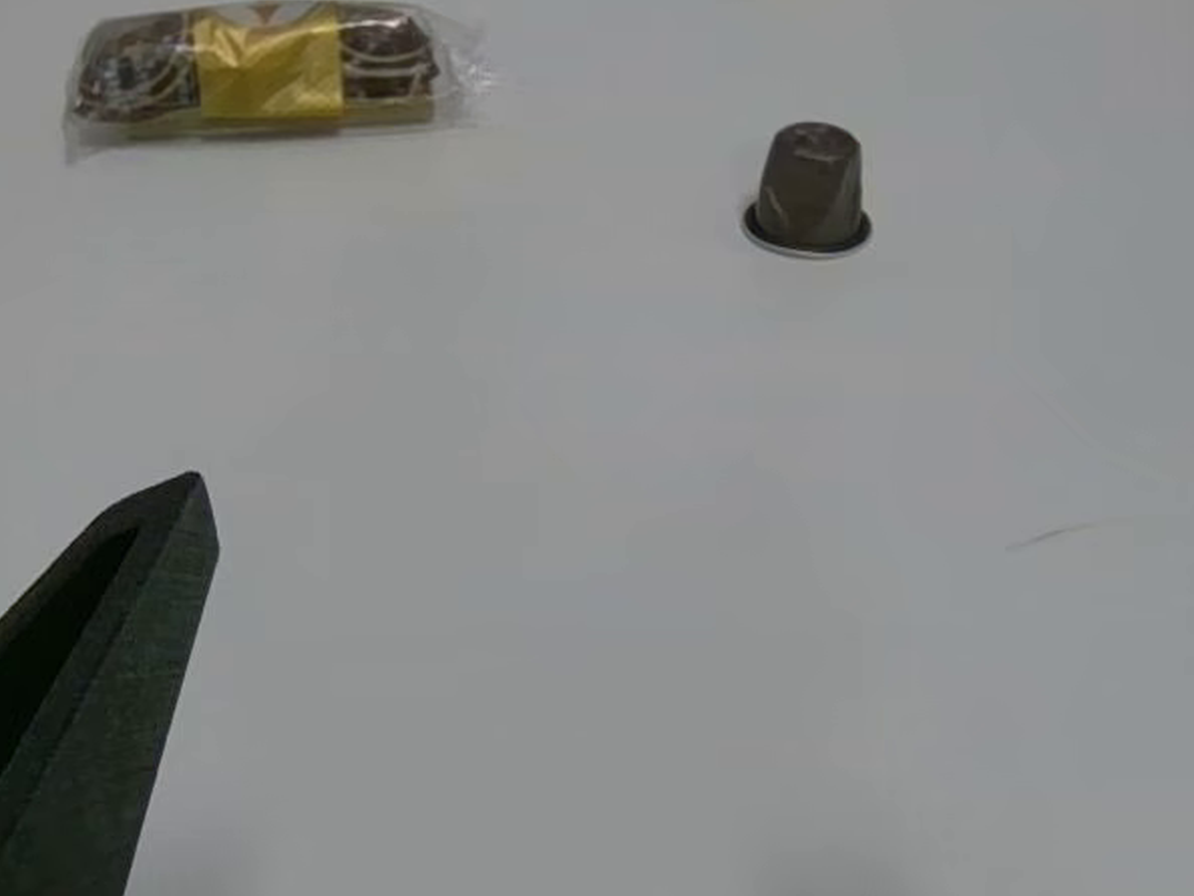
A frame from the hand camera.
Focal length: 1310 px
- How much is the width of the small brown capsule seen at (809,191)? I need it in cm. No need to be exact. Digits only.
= 3
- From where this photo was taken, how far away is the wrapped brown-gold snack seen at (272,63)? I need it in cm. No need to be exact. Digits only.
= 38
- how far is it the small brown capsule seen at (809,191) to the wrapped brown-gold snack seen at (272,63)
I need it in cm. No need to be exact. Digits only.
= 16
